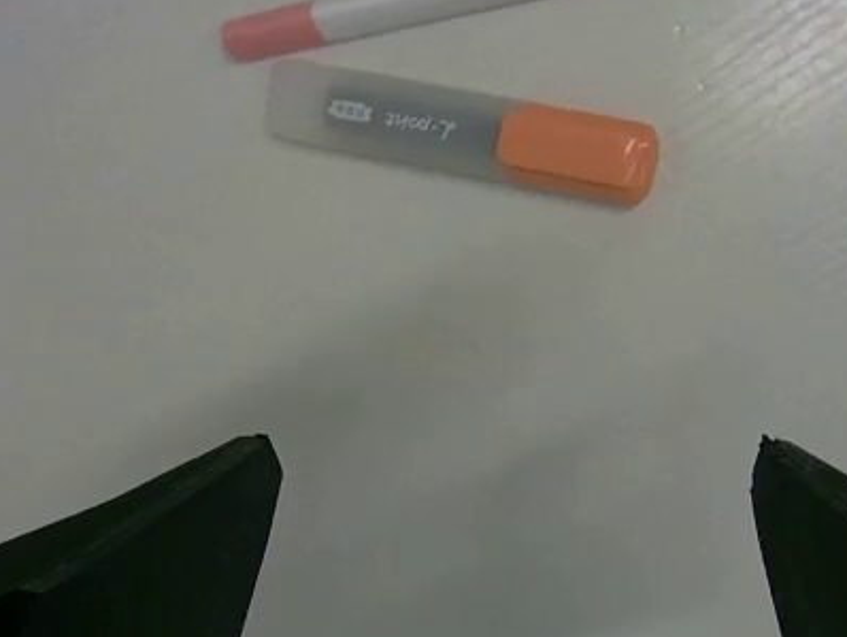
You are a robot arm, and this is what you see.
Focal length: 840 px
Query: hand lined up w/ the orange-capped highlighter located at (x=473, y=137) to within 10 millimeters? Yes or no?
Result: No
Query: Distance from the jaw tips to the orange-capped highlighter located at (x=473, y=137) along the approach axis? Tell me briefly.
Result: I'd say 127 millimeters.
